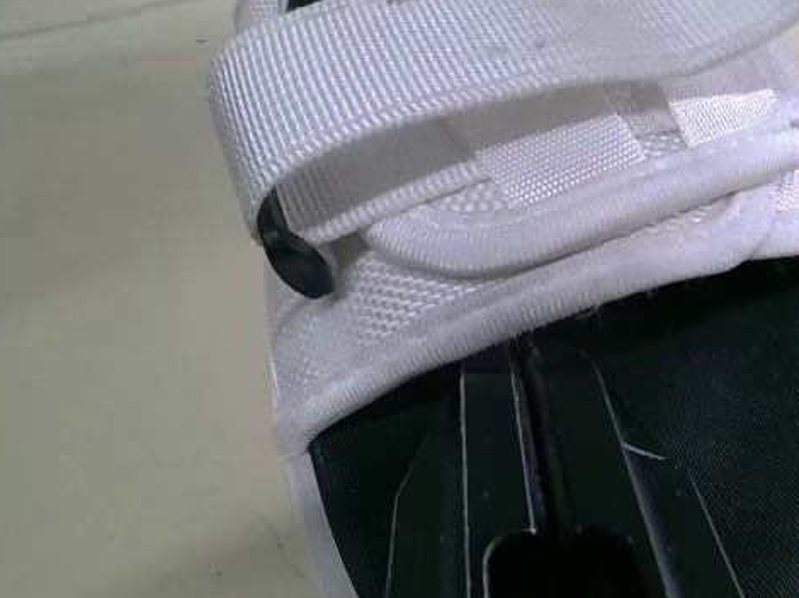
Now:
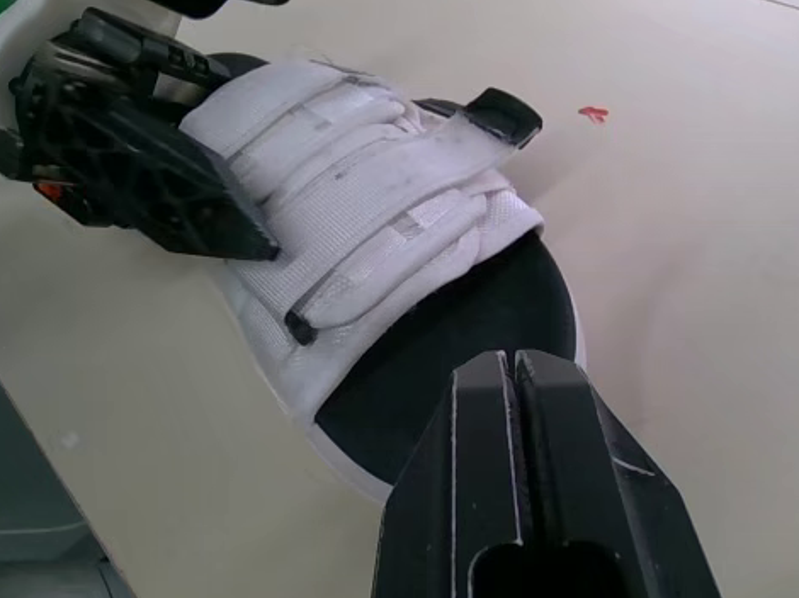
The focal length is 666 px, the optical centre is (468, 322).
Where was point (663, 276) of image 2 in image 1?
out of view
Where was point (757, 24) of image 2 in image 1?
out of view
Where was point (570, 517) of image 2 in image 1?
on the gripper
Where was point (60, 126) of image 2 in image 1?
out of view
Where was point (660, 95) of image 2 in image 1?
out of view
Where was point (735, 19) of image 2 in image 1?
out of view
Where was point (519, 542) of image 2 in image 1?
on the gripper
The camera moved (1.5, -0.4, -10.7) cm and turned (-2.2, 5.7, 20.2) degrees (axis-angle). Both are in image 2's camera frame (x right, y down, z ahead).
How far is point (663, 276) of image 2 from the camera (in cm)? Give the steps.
In image 1: out of view, so can't triangulate
Depth by eye ~ 20.8 cm
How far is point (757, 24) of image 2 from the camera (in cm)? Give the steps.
In image 1: out of view, so can't triangulate
Depth by eye ~ 29.2 cm
